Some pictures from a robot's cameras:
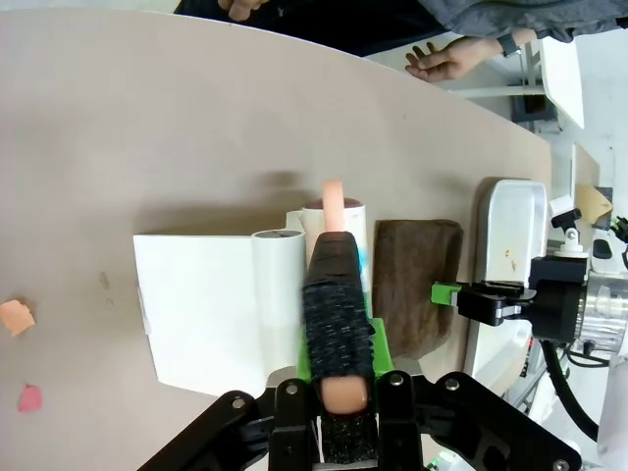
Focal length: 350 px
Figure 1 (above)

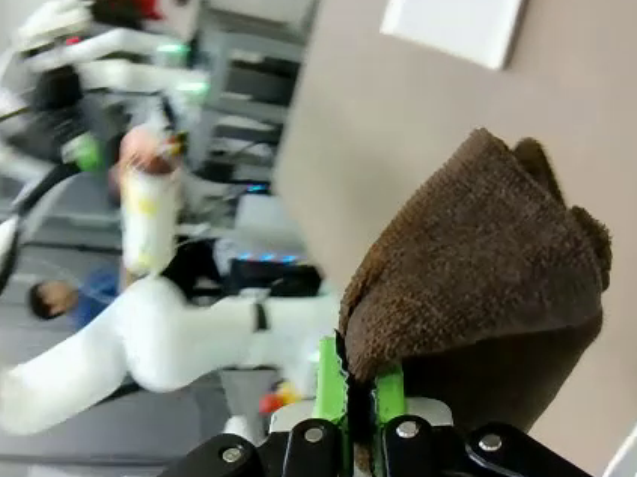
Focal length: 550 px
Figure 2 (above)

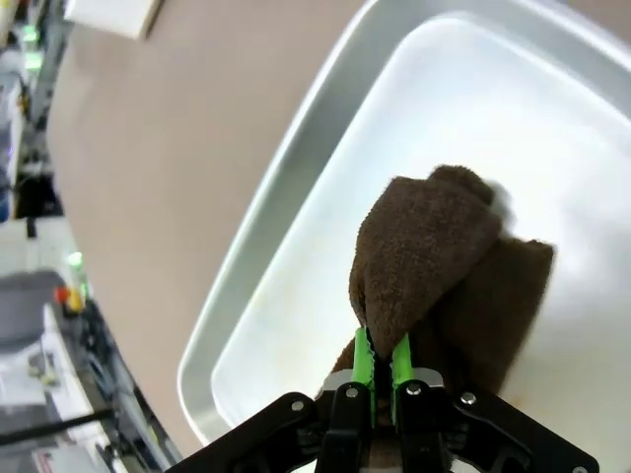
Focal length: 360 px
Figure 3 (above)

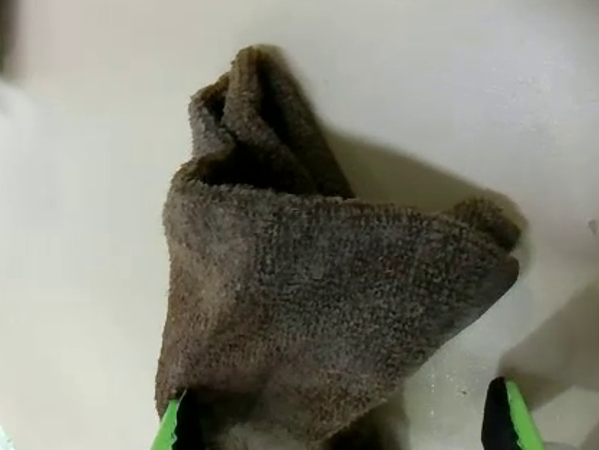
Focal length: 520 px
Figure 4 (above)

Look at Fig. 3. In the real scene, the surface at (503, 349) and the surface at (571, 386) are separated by 4.6 cm, point to point.
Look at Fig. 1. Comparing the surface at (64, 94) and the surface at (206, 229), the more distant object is the surface at (206, 229).
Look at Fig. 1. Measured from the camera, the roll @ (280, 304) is 16.4 cm away.
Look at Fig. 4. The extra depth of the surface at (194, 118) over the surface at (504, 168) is 2.4 cm.
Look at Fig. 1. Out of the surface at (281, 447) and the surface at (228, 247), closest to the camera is the surface at (281, 447).
